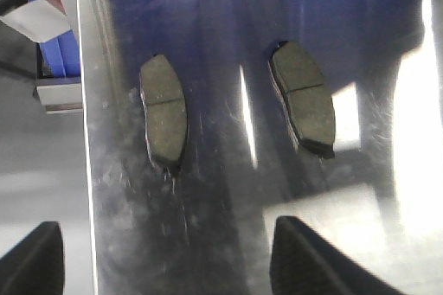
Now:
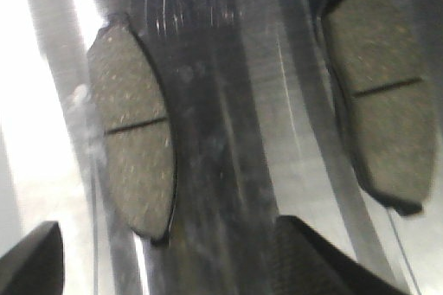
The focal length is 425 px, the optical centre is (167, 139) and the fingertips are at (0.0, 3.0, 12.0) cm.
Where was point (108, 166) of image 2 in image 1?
[147, 122]
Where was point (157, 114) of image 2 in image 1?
[178, 96]
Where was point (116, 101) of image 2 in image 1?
[155, 89]
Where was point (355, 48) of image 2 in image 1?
[286, 69]
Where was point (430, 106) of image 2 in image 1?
[329, 96]
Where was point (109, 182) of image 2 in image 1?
[147, 130]
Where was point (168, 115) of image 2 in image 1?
[184, 98]
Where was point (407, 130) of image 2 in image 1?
[318, 107]
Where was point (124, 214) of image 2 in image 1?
[155, 146]
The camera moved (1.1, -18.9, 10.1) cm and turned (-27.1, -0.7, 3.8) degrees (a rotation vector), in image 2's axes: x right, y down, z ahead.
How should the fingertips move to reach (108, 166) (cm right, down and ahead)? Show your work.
Same point in image 1: (147, 122)
Lens distortion: small
With the camera's turn undone = (147, 122) rotated by (27.1, 0.7, -3.8) degrees = (141, -99)
Parallax in y = -99 - 166 = -265 px
Pixels from centre = -99 - 139 = -238 px
Depth = (focal length · move down - pixels from centre · move ahead) / parallax = (425 · (-18.9) - (-238) · 10.1) / (-265) = (-8032.5 - (-2403.8)) / (-265) = -5628.7 / (-265) = 21.2 cm
Right of the camera = (x - centre x) · depth / focal length = (108 - 167) · 21.2 / 425 = -2.9 cm
Down from the camera = (y - centre y) · depth / focal length = (166 - 139) · 21.2 / 425 = 1.3 cm
Offset = (right, down, depth) - fingertips = (-2.9, 1.3, 21.2) - (0.0, 3.0, 12.0) = (-2.9, -1.7, 9.2) cm
If I closed now, would that point be between the fingertips? no
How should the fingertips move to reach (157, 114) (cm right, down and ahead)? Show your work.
Same point in image 1: (178, 96)
Lens distortion: small
With the camera's turn undone = (178, 96) rotated by (27.1, 0.7, -3.8) degrees = (175, -137)
Parallax in y = -137 - 114 = -251 px
Pixels from centre = -137 - 139 = -276 px
Depth = (focal length · move down - pixels from centre · move ahead) / parallax = (425 · (-18.9) - (-276) · 10.1) / (-251) = (-8032.5 - (-2787.6)) / (-251) = -5244.9 / (-251) = 20.9 cm
Right of the camera = (x - centre x) · depth / focal length = (157 - 167) · 20.9 / 425 = -0.5 cm
Down from the camera = (y - centre y) · depth / focal length = (114 - 139) · 20.9 / 425 = -1.2 cm
Offset = (right, down, depth) - fingertips = (-0.5, -1.2, 20.9) - (0.0, 3.0, 12.0) = (-0.5, -4.2, 8.9) cm
If I closed now, would that point be between the fingertips? no
